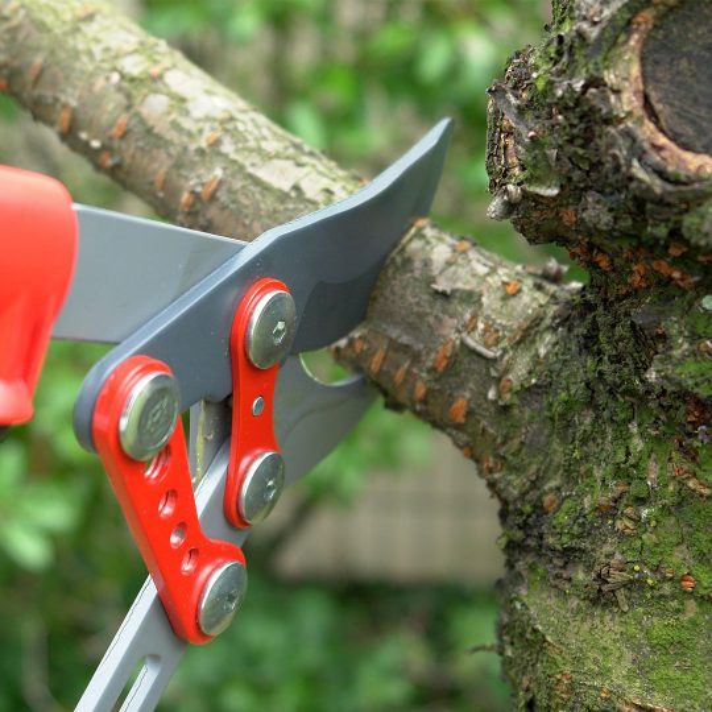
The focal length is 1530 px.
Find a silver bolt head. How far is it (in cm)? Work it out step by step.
Location: (149, 415)
Endpoints: (133, 458), (165, 373)
Size in the image = √((165 - 133)² + (458 - 373)²) = 91 px
True size ≈ 2.3 cm
Depth = focal length × true size / size in the image = 1530 × 2.3 / 91 = 38.7 cm
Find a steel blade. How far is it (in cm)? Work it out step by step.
Location: (296, 260)
Endpoints: (74, 426), (451, 128)
Size in the image = √((451 - 74)² + (426 - 128)²) = 481 px
True size ≈ 13.9 cm
Depth = focal length × true size / size in the image = 1530 × 13.9 / 481 = 44.2 cm
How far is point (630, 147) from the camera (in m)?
0.367
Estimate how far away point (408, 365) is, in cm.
48.1
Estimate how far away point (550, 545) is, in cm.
43.9
